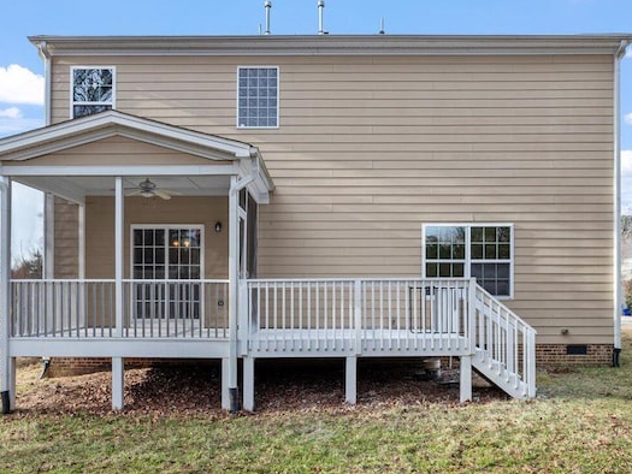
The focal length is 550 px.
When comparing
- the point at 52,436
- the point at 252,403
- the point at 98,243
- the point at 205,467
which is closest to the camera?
the point at 205,467

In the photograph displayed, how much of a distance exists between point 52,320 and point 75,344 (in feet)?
2.58

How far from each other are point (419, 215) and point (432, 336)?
2.91 m

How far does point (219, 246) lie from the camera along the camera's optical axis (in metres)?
9.32

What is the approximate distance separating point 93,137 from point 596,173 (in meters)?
8.23

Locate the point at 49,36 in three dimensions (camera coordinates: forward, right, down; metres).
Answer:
(9.23, -4.56, -3.44)

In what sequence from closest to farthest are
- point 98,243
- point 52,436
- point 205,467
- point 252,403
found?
point 205,467, point 52,436, point 252,403, point 98,243

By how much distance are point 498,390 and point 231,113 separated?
6.18 m

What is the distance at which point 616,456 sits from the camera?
5.15 m

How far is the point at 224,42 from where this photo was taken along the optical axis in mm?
9387

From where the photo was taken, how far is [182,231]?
937 centimetres

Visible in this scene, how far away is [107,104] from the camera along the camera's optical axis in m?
9.47

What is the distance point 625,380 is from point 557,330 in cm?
138

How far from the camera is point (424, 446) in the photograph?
5.38m

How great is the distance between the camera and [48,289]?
7.32 m

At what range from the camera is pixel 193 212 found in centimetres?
933

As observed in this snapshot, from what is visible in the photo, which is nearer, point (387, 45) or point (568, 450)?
point (568, 450)

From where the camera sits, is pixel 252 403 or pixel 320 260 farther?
pixel 320 260

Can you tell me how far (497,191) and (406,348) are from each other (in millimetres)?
3888

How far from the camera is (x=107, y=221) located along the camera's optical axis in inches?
364

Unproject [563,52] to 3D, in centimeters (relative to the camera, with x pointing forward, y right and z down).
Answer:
(960, 433, -323)

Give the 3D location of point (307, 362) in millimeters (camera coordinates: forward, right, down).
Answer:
(9464, -148, 2181)
